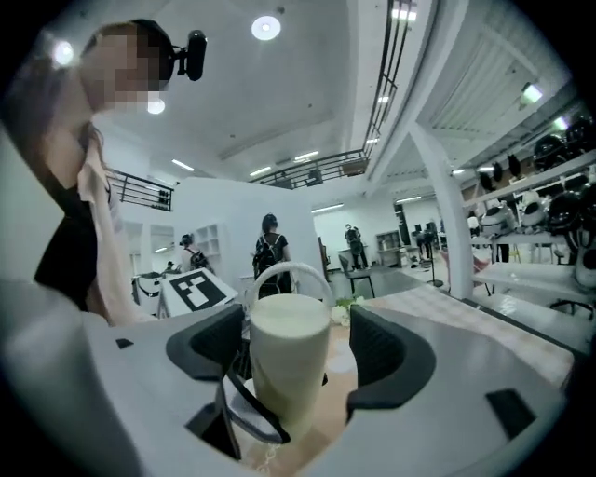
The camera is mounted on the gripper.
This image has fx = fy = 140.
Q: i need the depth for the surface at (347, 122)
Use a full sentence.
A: The z-distance from the camera to the surface at (347, 122) is 410 centimetres.
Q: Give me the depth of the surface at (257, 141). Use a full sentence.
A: From where the picture was taken, the surface at (257, 141) is about 528 centimetres away.
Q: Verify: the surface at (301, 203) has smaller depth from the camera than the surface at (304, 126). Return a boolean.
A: true
